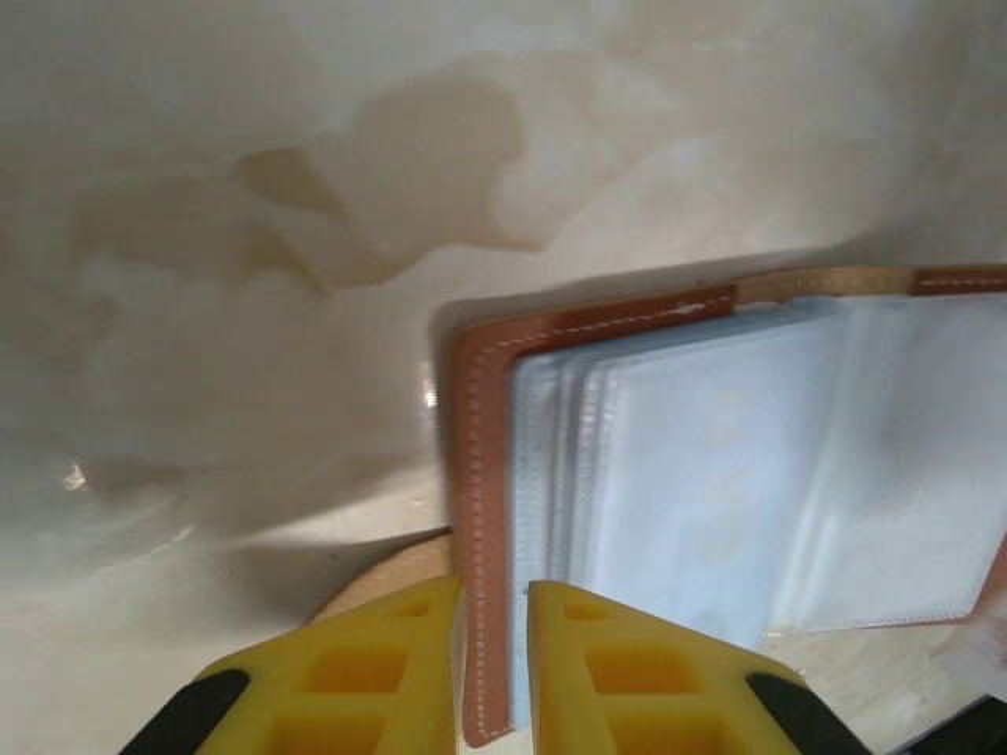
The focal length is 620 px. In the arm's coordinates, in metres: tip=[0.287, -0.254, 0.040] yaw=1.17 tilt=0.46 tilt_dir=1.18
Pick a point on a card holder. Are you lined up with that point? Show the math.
Card holder: pixel (480, 472)
Going straight down, the gripper lands at: (439, 518)
Error right in the image: about 0.006 m
Error up in the image: about 0.010 m
Image right, in the arm's axes = (cos(yaw), sin(yaw)) = (cos(1.17), sin(1.17)) = (0.390, 0.921)
Image up, in the arm's axes = (-sin(yaw), cos(yaw)) = (-0.921, 0.390)
Move = error right * image right + error up * image up = 0.006 * (0.390, 0.921) + 0.010 * (-0.921, 0.390) = (-0.007, 0.009) m
New position = tip + move = (0.287, -0.254) + (-0.007, 0.009) = (0.280, -0.245) m
Length of the move = sqrt((-0.007)^2 + 0.009^2) = 0.011 m
Lined up (within 0.02 m)? 0.011 < 0.02, so yes
